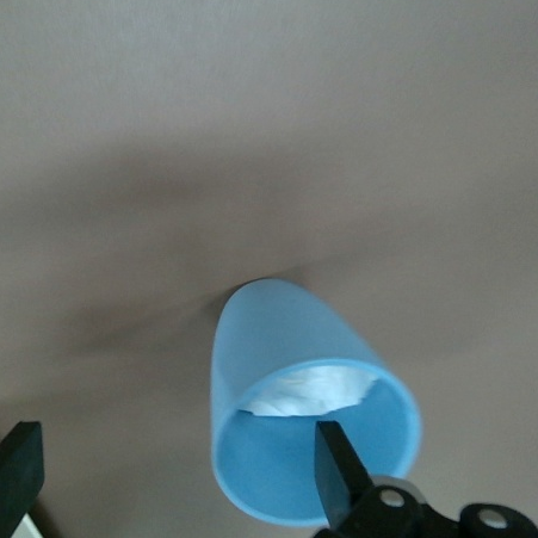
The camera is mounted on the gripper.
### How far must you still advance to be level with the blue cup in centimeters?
3 cm

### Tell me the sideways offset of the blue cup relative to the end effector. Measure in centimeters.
right 4 cm

